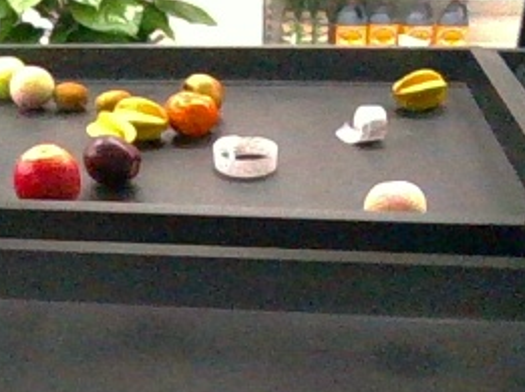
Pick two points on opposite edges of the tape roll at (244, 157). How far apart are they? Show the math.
True size ≈ 9.5 cm
Edge pixels: (214, 156), (276, 156)
Size in pixels = 276 − 214 = 62 px
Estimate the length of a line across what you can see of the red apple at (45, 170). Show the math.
True size ≈ 8.8 cm
Edge pixels: (14, 170), (79, 172)
Size in pixels = √((79 − 14)² + (172 − 170)²) = 65 px
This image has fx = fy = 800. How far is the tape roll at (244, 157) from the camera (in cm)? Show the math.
Distance from the camera = focal length × true size / size in pixels = 800 × 9.5 / 62 = 122.6 cm
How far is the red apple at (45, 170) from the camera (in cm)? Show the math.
Distance from the camera = focal length × true size / size in pixels = 800 × 8.8 / 65 = 108.3 cm
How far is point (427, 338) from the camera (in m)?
0.85
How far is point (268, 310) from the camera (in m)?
0.90
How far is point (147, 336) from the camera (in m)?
0.87
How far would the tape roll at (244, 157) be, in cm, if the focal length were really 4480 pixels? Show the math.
Distance from the camera = focal length × true size / size in pixels = 4480 × 9.5 / 62 = 686.5 cm
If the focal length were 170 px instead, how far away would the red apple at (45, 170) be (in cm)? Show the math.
Distance from the camera = focal length × true size / size in pixels = 170 × 8.8 / 65 = 23.0 cm
